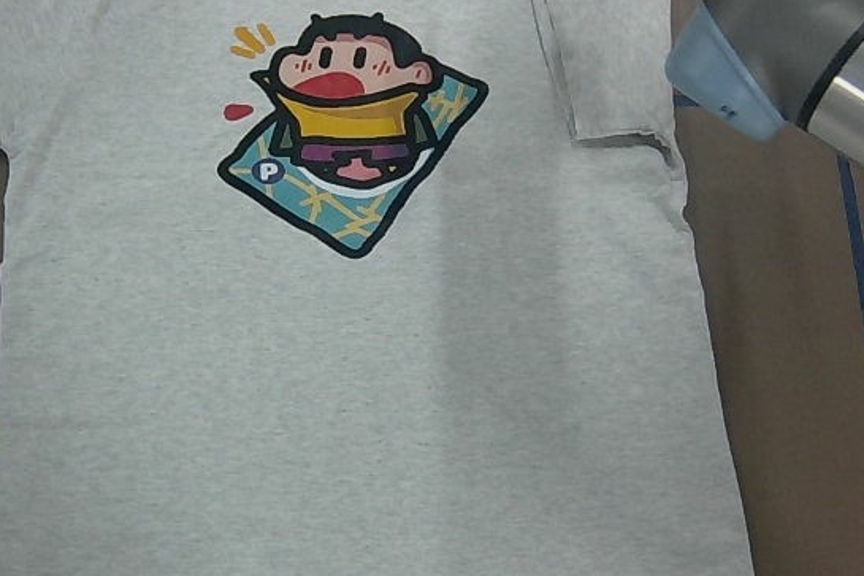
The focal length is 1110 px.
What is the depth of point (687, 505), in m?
0.79
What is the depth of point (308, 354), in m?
0.82
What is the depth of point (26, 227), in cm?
85.5
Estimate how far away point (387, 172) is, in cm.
86.6
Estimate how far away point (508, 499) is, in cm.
78.6
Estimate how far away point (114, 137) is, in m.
0.89
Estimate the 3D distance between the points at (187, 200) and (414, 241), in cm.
17.9
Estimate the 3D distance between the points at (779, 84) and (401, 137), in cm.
35.0
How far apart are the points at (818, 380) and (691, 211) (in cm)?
15.5
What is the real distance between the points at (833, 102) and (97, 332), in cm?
52.8
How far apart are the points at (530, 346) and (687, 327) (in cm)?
11.9
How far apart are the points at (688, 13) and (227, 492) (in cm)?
54.2
